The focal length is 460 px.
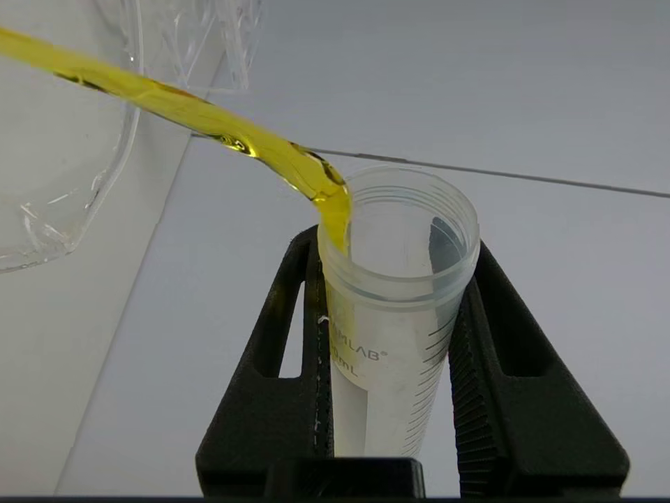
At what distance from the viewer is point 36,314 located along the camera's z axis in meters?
0.24

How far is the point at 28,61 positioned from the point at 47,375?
0.542 ft

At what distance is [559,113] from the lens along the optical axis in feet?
1.35

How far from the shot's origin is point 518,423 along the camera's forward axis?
0.09 m

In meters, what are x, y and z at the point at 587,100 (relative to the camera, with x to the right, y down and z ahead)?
(0.236, -0.140, 0.417)

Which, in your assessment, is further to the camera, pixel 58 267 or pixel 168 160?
pixel 168 160

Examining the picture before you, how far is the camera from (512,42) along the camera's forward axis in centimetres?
45.5

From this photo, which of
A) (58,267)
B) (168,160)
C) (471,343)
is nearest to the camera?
(471,343)

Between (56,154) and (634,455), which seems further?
(634,455)

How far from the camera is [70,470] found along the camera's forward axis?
0.941 feet

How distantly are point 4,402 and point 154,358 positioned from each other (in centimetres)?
10.0

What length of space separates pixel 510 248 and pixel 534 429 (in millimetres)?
284

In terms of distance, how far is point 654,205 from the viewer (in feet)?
1.20

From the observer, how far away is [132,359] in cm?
32.0

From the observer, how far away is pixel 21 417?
24.0cm

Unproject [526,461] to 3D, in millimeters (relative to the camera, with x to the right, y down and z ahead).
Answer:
(37, 40, 85)

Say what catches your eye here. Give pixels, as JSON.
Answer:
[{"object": "yellow stream", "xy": [176, 105]}, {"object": "clear test tube", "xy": [396, 293]}]

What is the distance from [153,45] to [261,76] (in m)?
0.14
